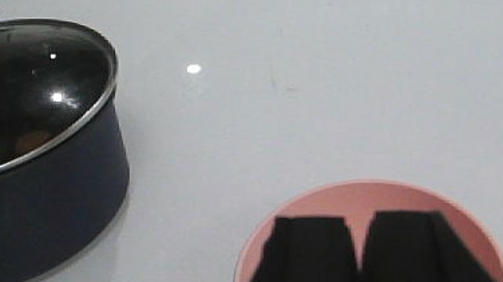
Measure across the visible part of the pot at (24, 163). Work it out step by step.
True size ≈ 17.5 cm
Edges: (24, 20), (24, 279)
Size in pixels = 279 − 20 = 259 px
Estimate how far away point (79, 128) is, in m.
0.37
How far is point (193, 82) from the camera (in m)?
0.58
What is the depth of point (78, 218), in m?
0.40
